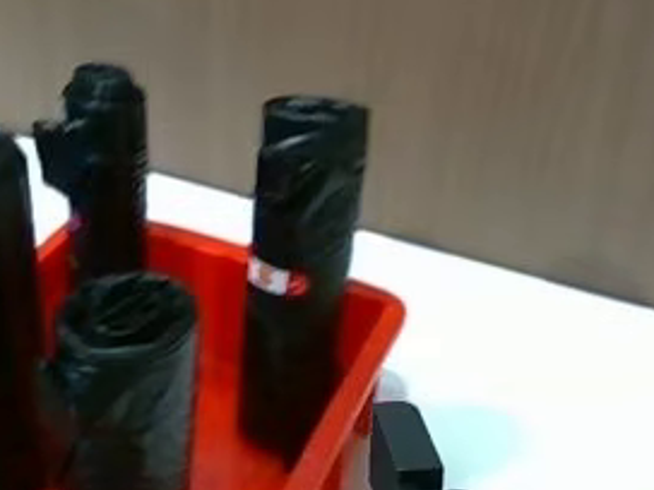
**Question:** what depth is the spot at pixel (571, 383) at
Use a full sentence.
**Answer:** Along the camera's viewing axis, the spot at pixel (571, 383) is 52.6 centimetres out.

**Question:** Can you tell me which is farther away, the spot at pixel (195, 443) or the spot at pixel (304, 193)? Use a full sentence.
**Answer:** Of the spot at pixel (195, 443) and the spot at pixel (304, 193), the one with the larger depth is the spot at pixel (195, 443).

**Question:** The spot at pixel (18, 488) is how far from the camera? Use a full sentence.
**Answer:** In this image, the depth of the spot at pixel (18, 488) is roughly 40.3 centimetres.

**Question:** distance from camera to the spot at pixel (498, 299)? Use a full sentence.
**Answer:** From where the picture was taken, the spot at pixel (498, 299) is about 58.4 centimetres away.

